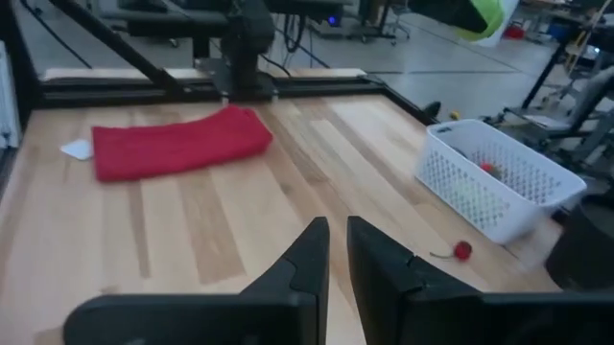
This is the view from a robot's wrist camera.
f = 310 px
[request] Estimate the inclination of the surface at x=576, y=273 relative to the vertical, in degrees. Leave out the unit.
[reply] 9
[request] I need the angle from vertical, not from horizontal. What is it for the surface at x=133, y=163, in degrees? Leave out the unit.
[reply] 83
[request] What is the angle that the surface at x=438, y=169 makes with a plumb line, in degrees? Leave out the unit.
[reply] 4
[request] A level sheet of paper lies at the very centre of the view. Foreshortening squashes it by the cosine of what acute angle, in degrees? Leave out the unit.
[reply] 53
